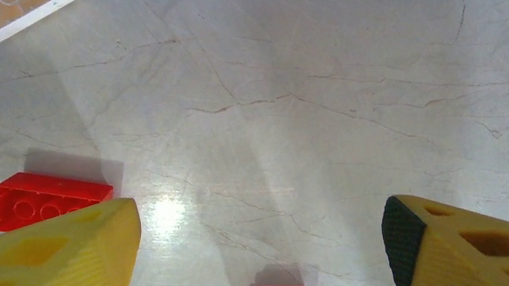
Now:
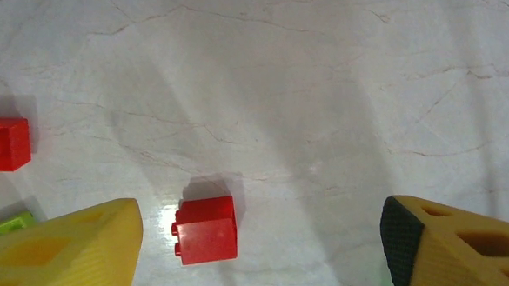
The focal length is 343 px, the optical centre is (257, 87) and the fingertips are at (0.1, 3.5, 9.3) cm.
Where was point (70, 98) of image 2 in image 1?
[159, 170]
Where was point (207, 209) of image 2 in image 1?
out of view
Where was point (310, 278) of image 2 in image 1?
out of view
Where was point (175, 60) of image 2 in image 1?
[273, 147]
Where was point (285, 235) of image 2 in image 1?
out of view
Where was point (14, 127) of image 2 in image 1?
[100, 194]
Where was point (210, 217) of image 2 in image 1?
out of view
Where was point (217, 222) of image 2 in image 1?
out of view
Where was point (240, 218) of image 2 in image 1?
out of view
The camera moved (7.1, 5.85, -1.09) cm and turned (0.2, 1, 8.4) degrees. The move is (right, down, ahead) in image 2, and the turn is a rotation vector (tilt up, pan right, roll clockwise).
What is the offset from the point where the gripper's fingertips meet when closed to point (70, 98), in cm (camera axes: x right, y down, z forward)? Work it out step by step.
In image 1: (159, 170)
Lens distortion: small
With the camera's turn undone = (159, 170) rotated by (-0.2, -1, -8.4) degrees = (166, 186)
Disparity in x = 166 - 70 = 96 px
Pixels from centre = 166 - 257 = -91 px
Depth = (focal length · move right - pixels from centre · move ahead) / disparity = (343 · 7.1 - (-91) · (-1.09)) / 96 = (2435.3 - 99.19) / 96 = 2336.11 / 96 = 24.3 cm
Right of the camera = (x - centre x) · depth / focal length = (70 - 257) · 24.3 / 343 = -13.2 cm
Down from the camera = (y - centre y) · depth / focal length = (98 - 87) · 24.3 / 343 = 0.8 cm
Offset = (right, down, depth) - fingertips = (-13.2, 0.8, 24.3) - (0.1, 3.5, 9.3) = (-13.3, -2.7, 15.0) cm
Would the fingertips close on that exact spot? no
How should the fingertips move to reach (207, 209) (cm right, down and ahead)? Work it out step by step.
In image 1: out of view, so can't triangulate
Estimated depth ≈ 24.5 cm
Right of the camera = (x - centre x) · depth / focal length = (207 - 257) · 24.5 / 343 = -3.6 cm
Down from the camera = (y - centre y) · depth / focal length = (209 - 87) · 24.5 / 343 = 8.7 cm
Offset = (right, down, depth) - fingertips = (-3.6, 8.7, 24.5) - (0.1, 3.5, 9.3) = (-3.7, 5.2, 15.2) cm
Would the fingertips close on that exact spot? no
